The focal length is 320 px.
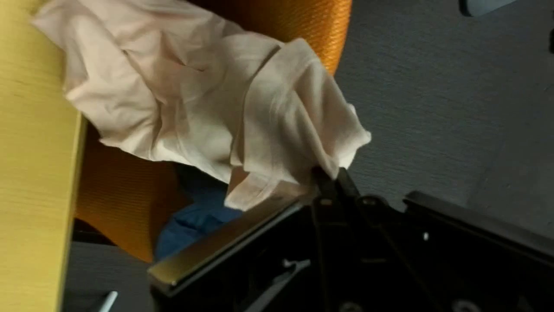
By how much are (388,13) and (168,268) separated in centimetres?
129.3

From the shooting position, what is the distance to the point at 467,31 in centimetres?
125.7

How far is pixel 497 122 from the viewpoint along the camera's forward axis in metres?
1.437

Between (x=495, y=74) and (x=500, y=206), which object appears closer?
(x=495, y=74)

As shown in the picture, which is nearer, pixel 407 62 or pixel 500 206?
pixel 407 62

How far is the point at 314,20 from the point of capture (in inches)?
13.29

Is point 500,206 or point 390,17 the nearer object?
point 390,17

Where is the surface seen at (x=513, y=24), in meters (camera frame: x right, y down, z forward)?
(0.953, -0.536, 1.284)

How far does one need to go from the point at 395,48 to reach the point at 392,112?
0.821 ft

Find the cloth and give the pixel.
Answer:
(207, 86)

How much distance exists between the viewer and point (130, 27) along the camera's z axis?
228 millimetres

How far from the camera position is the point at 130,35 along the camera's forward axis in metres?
0.229

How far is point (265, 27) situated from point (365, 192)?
119.9 centimetres

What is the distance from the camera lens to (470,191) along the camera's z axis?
1551 millimetres

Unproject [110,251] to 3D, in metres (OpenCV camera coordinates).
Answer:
(-0.656, 0.371, 1.246)

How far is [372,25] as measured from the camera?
1.174 meters

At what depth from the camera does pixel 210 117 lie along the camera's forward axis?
210 mm

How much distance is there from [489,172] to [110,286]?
1.777 metres

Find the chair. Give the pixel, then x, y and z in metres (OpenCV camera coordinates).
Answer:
(125,195), at (-0.197, 0.050, 0.413)
